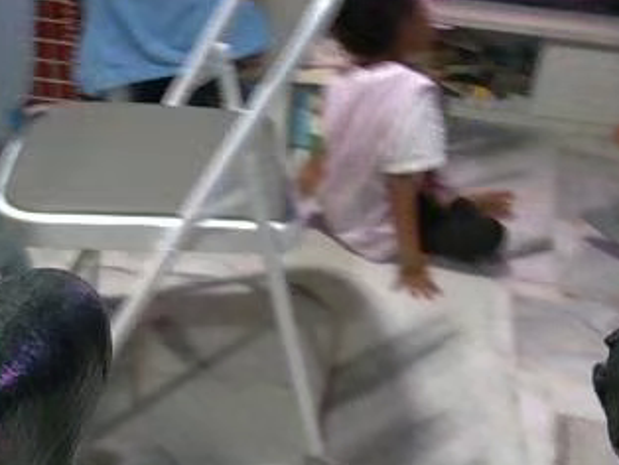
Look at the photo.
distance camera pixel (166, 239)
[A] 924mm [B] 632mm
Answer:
[A]
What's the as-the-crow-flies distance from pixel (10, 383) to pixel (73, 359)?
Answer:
18mm
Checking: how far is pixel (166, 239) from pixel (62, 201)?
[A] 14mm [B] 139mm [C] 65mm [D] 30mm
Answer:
[B]
